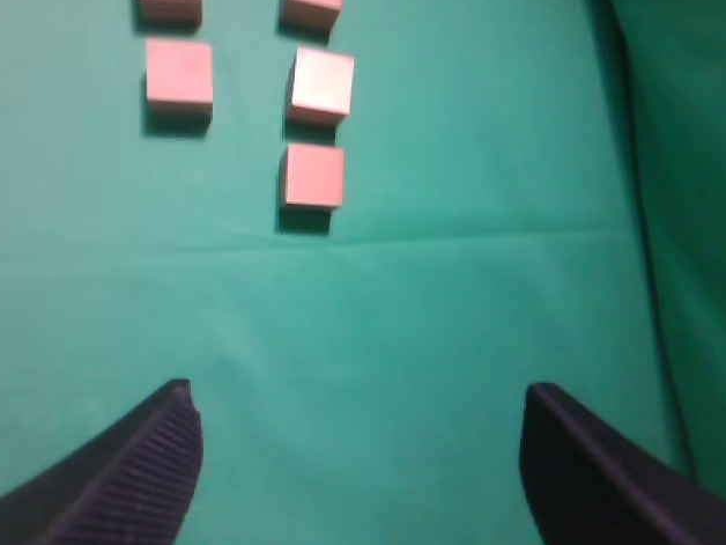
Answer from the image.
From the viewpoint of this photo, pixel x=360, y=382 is 0.322 meters away.
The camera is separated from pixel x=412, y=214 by 0.333 meters.
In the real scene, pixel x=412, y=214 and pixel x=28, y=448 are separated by 0.231 meters, point to point.
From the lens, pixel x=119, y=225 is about 0.291 meters away.
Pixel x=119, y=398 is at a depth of 0.290 meters.
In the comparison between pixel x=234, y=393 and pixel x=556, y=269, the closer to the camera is pixel x=234, y=393.
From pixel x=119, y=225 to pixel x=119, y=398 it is 0.088 meters.
